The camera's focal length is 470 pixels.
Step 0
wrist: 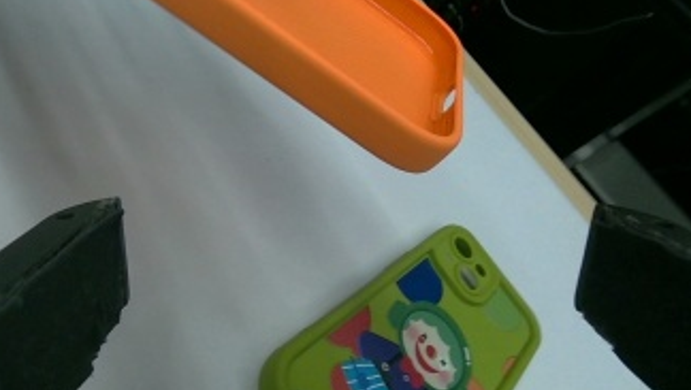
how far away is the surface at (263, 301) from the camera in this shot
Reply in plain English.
Around 181 mm.
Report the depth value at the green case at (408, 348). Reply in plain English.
Its depth is about 197 mm.
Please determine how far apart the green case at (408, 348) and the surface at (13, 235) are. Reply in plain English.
Roughly 153 mm.
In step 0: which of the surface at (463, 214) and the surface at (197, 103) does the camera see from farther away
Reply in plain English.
The surface at (463, 214), it's more distant.
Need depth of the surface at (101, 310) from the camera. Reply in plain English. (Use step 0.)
It's about 76 mm away.
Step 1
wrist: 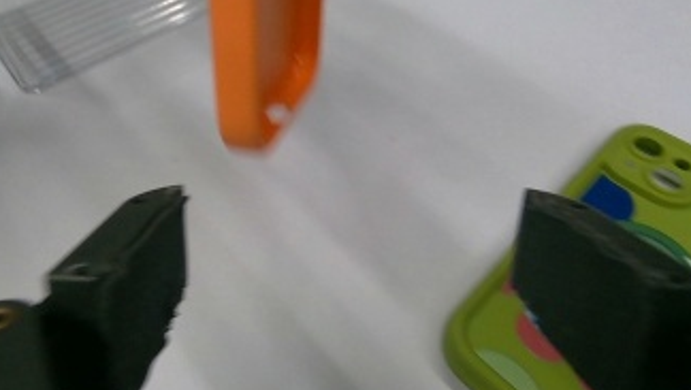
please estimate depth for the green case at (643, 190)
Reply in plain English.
Depth: 201 mm.
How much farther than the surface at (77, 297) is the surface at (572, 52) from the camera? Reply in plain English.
It's 213 mm farther away.
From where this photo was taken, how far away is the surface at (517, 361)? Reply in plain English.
The camera is 158 mm from the surface at (517, 361).
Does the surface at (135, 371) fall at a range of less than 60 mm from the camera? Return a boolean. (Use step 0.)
false
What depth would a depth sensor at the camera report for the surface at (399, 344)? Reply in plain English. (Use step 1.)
The camera is 170 mm from the surface at (399, 344).
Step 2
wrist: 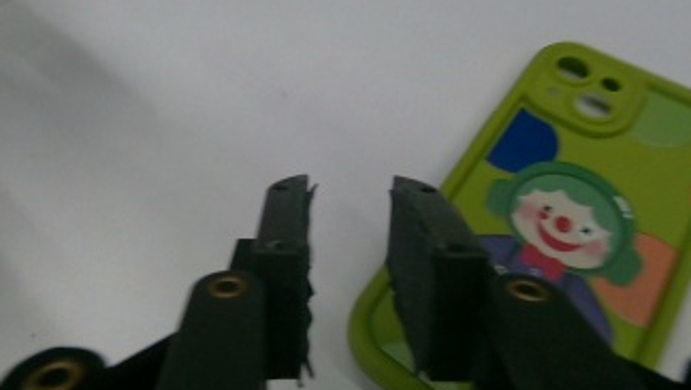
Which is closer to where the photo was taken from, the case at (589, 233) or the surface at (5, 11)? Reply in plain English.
The closer one is the case at (589, 233).
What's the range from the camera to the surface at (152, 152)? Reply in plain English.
179 mm or so.
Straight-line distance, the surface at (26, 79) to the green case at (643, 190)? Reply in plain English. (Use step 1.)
Somewhere around 314 mm.
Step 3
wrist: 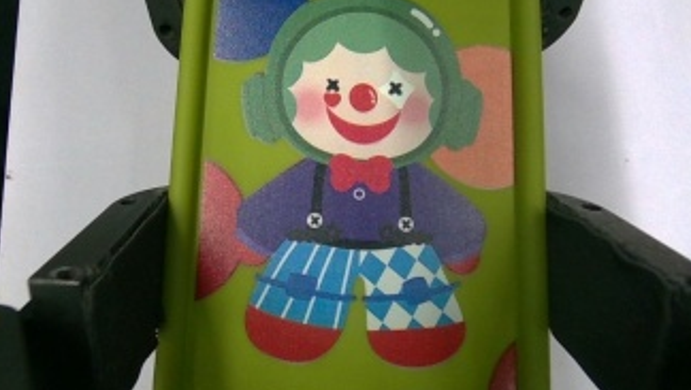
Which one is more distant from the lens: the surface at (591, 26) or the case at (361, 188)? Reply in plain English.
Probably the surface at (591, 26).
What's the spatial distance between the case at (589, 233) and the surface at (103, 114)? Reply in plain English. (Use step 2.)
Around 189 mm.
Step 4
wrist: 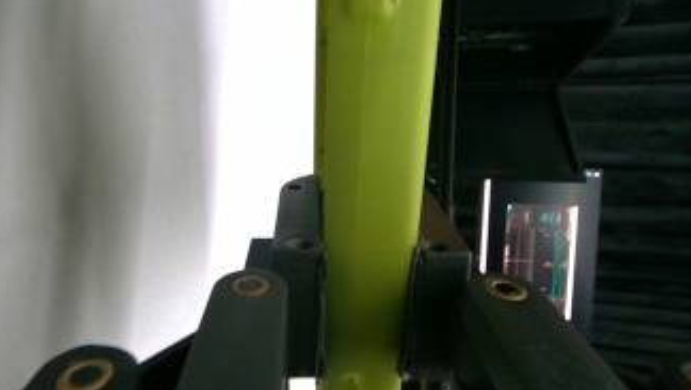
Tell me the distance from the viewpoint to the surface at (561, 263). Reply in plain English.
About 1316 mm.
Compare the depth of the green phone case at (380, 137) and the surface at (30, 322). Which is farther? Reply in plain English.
The surface at (30, 322) is further away.
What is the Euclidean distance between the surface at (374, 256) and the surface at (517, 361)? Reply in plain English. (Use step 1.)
Roughly 62 mm in a straight line.
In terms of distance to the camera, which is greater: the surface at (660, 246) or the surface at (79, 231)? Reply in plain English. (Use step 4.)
The surface at (660, 246) is further.
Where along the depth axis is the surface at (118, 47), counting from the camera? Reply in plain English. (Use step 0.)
Roughly 208 mm.
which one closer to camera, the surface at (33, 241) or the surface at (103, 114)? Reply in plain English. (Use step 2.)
The nearer one is the surface at (33, 241).
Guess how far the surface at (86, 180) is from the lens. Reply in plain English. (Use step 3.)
Close to 176 mm.
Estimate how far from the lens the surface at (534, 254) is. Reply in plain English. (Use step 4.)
The camera is 1319 mm from the surface at (534, 254).
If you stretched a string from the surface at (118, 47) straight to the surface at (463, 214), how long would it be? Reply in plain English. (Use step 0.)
Estimated: 213 mm.
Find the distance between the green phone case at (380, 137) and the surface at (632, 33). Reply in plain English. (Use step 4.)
I get 2245 mm.
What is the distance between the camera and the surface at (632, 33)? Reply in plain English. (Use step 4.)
Close to 1906 mm.
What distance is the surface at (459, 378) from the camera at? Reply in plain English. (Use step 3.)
79 mm, roughly.
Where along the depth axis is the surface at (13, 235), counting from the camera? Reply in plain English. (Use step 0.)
Somewhere near 142 mm.
